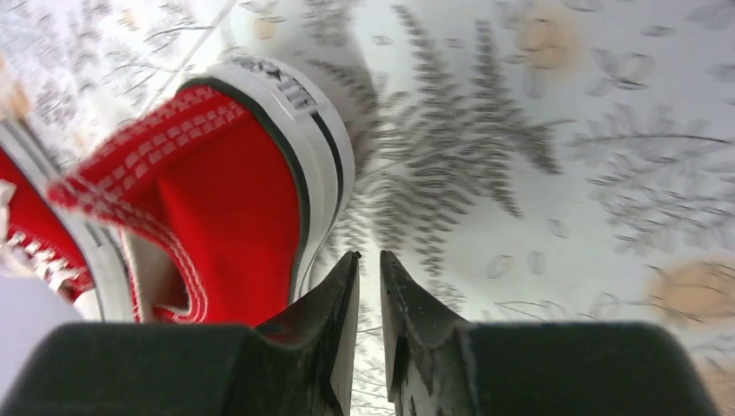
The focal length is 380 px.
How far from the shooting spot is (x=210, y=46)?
176 millimetres

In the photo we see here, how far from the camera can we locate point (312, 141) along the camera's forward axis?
0.126 metres

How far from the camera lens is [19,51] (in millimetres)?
312

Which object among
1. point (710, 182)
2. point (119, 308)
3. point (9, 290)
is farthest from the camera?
point (9, 290)

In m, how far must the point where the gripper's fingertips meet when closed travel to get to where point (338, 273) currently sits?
0.035

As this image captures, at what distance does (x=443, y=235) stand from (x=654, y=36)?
85 mm

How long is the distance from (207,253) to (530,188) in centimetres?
10.1

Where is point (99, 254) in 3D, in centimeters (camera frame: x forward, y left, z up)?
(36.4, 26.7, -4.1)

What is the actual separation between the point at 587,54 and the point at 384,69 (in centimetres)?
6.2

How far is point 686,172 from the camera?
9.4cm

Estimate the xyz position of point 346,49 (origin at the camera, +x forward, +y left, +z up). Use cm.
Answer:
(13.5, 0.9, 5.9)

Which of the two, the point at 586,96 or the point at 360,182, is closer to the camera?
the point at 586,96

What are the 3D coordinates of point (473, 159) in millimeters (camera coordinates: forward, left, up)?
(125, -34, 17)

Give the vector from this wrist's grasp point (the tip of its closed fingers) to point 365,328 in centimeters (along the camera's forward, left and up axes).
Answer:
(4.7, 0.2, -4.2)

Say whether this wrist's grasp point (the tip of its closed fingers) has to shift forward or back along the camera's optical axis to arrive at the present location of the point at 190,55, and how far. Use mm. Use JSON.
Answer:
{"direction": "forward", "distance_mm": 38}

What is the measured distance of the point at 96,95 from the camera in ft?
0.869

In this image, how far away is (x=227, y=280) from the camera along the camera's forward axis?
0.387 feet

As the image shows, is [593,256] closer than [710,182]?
No

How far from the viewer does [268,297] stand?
0.420 ft

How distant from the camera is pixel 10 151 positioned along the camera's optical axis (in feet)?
1.199

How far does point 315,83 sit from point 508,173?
82 millimetres

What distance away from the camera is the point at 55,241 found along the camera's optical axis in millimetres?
360

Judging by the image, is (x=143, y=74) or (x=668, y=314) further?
(x=143, y=74)

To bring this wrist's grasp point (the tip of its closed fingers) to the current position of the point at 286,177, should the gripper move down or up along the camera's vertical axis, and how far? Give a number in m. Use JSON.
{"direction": "up", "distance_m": 0.030}

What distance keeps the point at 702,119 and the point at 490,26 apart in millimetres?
57

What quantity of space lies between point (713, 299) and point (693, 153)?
0.138ft

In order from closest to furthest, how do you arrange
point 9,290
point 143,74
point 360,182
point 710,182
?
point 710,182, point 360,182, point 143,74, point 9,290
